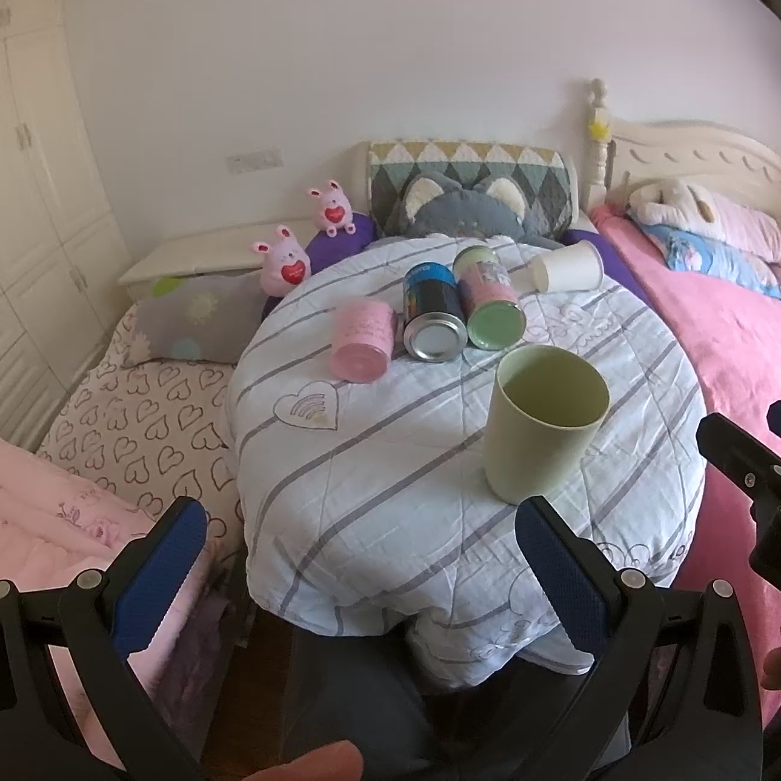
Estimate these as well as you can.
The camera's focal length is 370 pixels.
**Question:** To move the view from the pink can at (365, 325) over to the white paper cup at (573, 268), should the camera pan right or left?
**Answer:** Right.

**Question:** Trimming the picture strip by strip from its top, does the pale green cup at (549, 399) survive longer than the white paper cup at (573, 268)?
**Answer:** Yes.

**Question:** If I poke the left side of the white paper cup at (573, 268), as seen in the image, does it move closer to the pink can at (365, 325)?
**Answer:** No.

